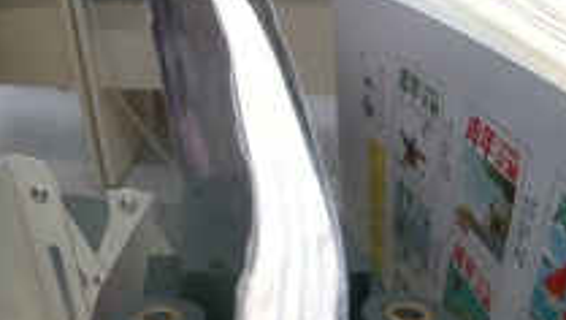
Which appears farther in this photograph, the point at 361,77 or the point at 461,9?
the point at 361,77

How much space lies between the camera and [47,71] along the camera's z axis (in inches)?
61.20

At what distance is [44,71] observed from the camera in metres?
1.556

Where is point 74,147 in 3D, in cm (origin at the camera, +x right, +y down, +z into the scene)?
(-71.9, -4.3, 195.1)

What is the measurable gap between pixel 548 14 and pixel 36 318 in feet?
0.932

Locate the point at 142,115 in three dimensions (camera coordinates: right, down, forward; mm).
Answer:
(-443, -139, 1803)

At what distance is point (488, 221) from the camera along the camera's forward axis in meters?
0.141

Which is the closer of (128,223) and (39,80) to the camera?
(128,223)

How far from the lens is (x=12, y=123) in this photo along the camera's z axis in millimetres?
2097

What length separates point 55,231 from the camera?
0.292m

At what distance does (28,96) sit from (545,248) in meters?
2.457

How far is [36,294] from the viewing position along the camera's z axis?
0.307 m

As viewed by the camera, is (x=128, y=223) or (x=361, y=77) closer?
(x=361, y=77)

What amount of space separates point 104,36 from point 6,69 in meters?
0.319

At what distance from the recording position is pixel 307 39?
4.687 feet

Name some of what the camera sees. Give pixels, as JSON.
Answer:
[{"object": "held magazine", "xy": [261, 210]}]

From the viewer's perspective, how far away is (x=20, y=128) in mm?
2056

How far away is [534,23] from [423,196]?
5.3cm
